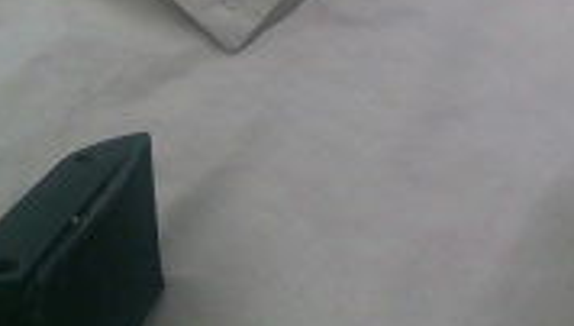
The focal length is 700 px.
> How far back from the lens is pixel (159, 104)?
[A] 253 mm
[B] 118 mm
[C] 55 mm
B
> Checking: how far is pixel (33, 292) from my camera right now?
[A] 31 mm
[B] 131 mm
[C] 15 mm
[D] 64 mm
D
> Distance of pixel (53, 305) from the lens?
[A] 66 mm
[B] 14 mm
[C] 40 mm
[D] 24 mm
A
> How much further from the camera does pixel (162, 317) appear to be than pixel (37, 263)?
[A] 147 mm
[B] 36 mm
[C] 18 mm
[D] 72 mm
B
